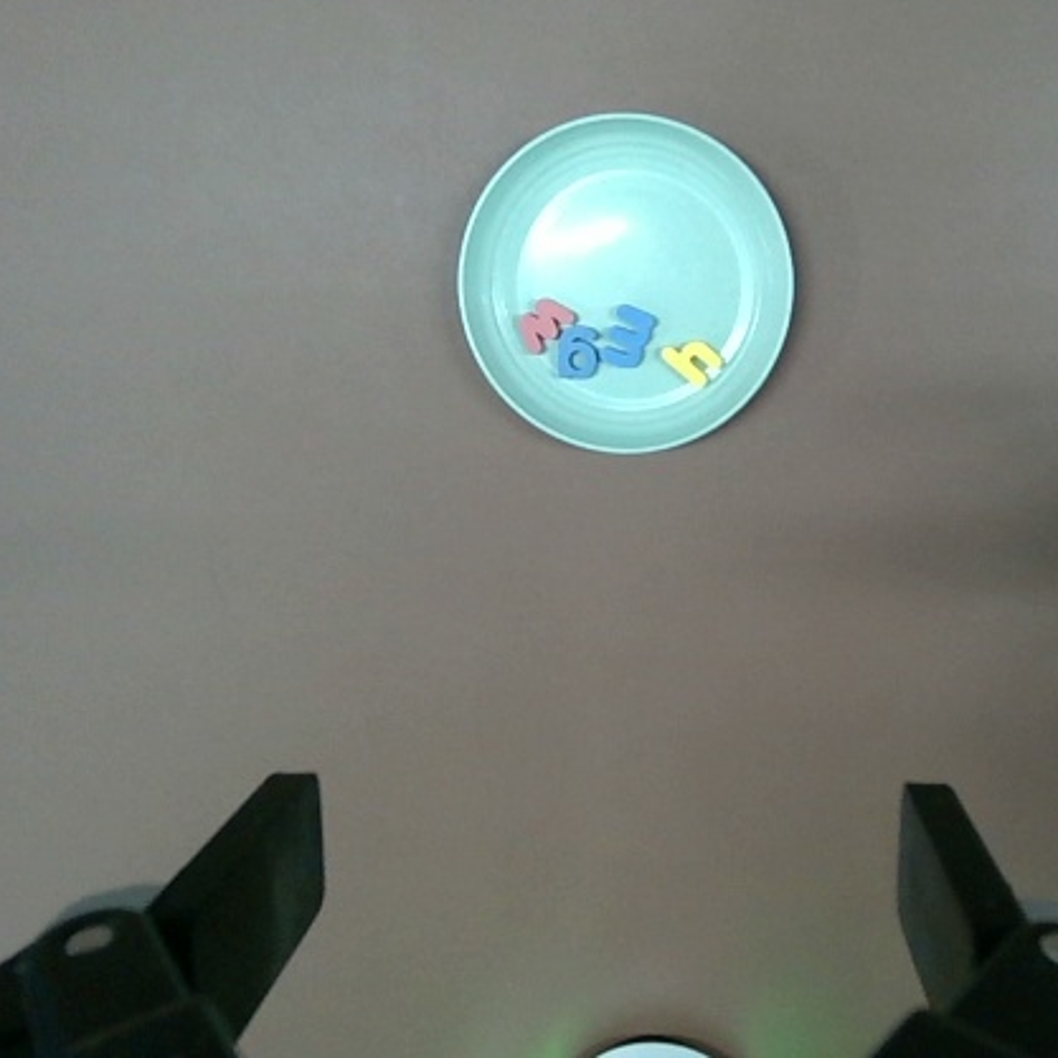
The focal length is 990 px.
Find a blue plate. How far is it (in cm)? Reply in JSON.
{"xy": [625, 265], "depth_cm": 60.1}
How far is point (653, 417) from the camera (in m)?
0.611
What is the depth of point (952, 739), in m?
0.660
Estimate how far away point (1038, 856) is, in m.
0.675
